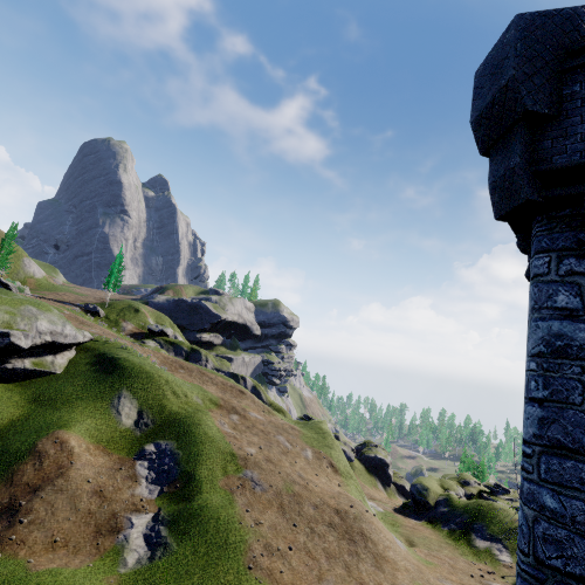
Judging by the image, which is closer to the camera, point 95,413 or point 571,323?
point 571,323

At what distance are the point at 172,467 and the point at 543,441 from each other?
89.8 feet

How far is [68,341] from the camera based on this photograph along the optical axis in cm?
3682

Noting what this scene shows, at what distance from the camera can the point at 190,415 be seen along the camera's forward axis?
3379 centimetres

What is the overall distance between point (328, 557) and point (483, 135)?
23644 mm

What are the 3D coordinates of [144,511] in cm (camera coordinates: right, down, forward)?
(-883, 1318, 2357)

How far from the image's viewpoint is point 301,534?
23.1 meters

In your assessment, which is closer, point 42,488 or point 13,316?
point 42,488

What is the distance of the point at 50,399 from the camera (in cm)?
3131

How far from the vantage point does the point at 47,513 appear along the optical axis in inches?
861

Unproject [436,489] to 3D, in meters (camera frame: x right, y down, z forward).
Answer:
(15.91, 21.52, 40.90)

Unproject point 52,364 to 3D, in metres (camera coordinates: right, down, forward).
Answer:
(-21.72, 6.48, 35.55)

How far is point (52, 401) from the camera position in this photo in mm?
31083

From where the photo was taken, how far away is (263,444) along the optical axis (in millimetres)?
33104

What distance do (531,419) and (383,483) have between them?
58212 mm

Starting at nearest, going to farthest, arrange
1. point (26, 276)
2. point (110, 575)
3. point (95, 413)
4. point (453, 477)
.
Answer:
point (110, 575)
point (95, 413)
point (453, 477)
point (26, 276)

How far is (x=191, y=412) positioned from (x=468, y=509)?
27.0 m

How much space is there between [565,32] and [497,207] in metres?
2.97

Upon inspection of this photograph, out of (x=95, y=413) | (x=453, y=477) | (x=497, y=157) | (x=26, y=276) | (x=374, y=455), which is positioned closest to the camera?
(x=497, y=157)

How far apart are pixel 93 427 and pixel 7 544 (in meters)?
10.3

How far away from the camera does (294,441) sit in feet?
117

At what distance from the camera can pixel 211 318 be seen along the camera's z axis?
7834 centimetres
